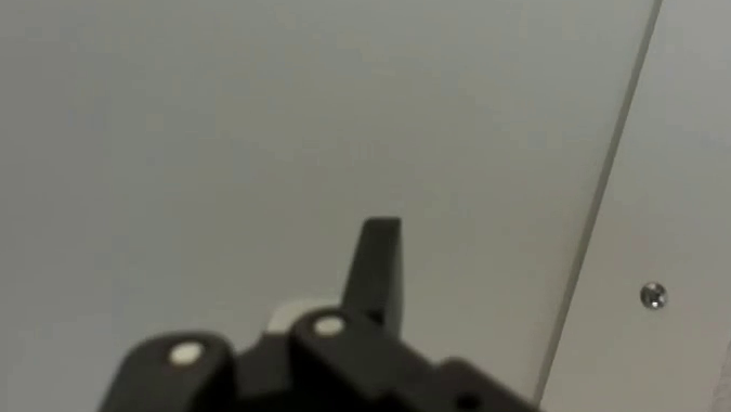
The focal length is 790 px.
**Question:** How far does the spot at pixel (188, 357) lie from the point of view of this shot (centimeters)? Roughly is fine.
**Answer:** 11

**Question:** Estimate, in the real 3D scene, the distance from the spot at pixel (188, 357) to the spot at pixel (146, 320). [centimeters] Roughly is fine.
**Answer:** 24

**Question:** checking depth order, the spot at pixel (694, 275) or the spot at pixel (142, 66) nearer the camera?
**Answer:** spot at pixel (694, 275)

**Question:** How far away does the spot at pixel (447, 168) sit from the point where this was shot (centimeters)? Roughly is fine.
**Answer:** 30

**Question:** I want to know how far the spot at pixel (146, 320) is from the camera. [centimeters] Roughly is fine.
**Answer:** 34

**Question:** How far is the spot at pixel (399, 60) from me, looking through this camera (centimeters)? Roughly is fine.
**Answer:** 31

